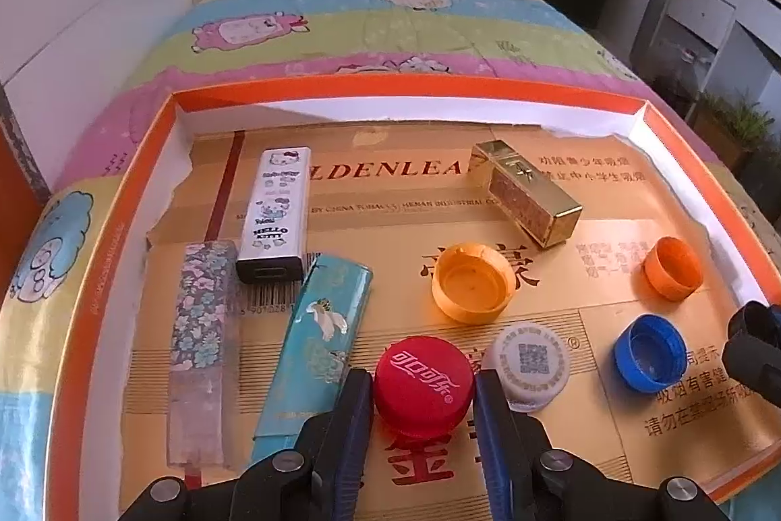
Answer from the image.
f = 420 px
> Suppose the yellow-orange cap near [473, 281] gets towed away from the floral lighter near [201, 324]. Which side of the yellow-orange cap near [473, 281] is at the front, right or left?
right
> Would rotating the camera to the left push the blue cap near [648, 351] further from the centre of view?
yes
> Starting above the red bottle cap near [424, 385], does the gripper need to move right in the image to reach the white lighter near [276, 213]?
no
> Nudge the white cap near [529, 362] a little leftward in the picture: are the blue cap near [648, 351] and the white cap near [529, 362] then further apart or closer together?
further apart
